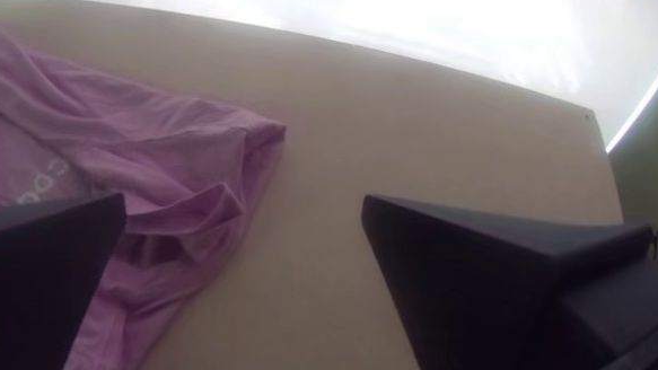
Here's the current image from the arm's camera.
[request] Looking at this photo, what's the depth of the spot at pixel 321,126?
[reply] About 37.1 centimeters.
[request] How much larger is the depth of the spot at pixel 142,77 than that of the spot at pixel 110,314?
[reply] About 14.1 centimeters.
[request] what depth is the spot at pixel 78,250 at
[reply] About 7.4 centimeters.
[request] Compute the norm of the vector from the spot at pixel 394,3 to the spot at pixel 470,359.
[reply] About 64.2 centimeters.
